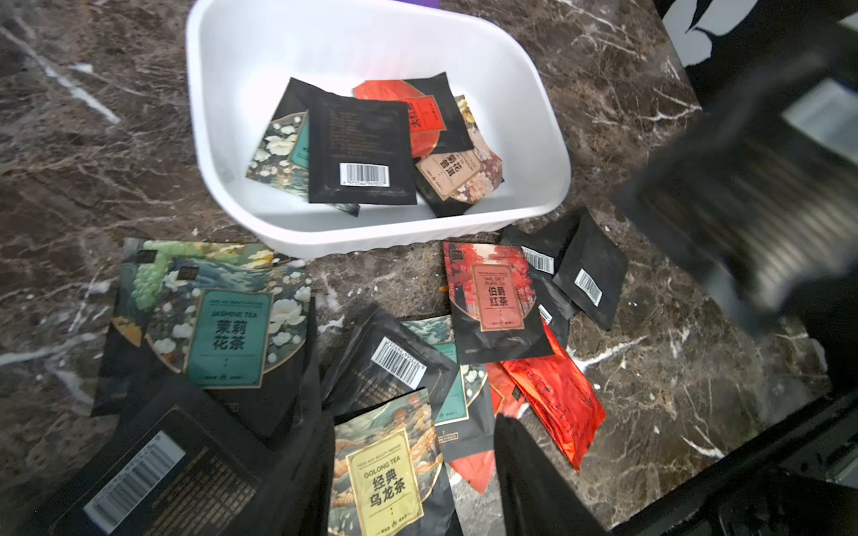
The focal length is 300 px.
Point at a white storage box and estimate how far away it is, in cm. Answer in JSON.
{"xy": [231, 102], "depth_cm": 20.3}
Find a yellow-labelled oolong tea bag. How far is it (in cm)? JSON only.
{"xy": [385, 479], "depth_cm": 17.9}
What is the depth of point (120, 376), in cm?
15.5
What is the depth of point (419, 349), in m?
0.205
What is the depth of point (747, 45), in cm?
50.3
